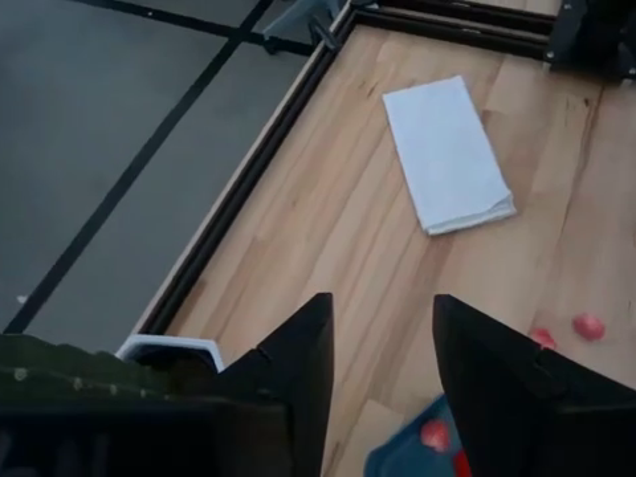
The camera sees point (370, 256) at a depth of 519 millimeters.
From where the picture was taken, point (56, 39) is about 2296 millimeters away.
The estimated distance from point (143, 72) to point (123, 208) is 757 millimeters.
